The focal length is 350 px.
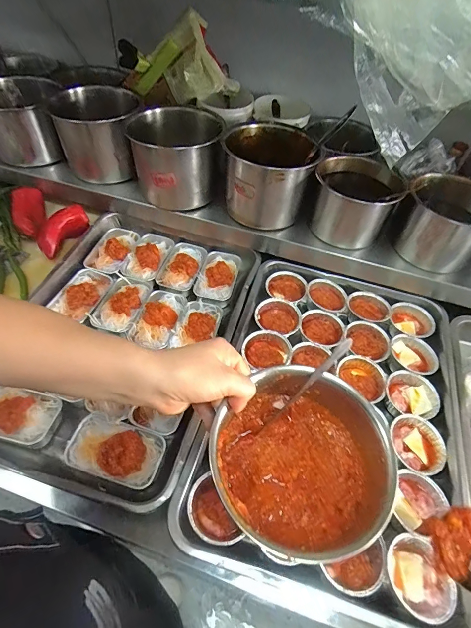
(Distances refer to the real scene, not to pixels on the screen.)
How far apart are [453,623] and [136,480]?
371 mm

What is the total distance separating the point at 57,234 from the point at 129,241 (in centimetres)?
13.6

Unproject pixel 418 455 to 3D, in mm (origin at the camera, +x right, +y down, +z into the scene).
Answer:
(249, 193, 476)

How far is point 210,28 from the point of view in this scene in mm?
671

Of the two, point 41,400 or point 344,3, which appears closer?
point 344,3

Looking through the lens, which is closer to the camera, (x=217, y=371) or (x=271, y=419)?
(x=217, y=371)

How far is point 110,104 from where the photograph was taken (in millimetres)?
754

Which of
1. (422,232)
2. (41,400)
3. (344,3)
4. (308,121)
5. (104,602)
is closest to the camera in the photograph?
(104,602)

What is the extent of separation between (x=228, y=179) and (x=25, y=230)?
40.7cm

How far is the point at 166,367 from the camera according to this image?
282 millimetres

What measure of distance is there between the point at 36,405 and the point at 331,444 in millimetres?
389

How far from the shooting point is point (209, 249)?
725 millimetres

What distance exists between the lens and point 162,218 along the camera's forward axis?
712 mm

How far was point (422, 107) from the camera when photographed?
1.269ft

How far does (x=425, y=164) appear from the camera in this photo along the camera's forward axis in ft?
2.00

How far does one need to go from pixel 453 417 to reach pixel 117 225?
0.69 metres

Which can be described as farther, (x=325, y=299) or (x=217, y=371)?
(x=325, y=299)

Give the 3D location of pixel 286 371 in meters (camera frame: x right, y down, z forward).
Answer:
(0.050, 0.057, 0.346)

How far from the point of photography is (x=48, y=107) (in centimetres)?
74.1

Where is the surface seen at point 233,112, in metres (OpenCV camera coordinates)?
(-0.003, -0.380, 0.657)

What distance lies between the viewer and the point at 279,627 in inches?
38.05

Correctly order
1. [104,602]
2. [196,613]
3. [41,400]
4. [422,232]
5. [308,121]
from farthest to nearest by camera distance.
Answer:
[196,613] → [308,121] → [422,232] → [41,400] → [104,602]

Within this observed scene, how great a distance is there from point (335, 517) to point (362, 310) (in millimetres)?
400
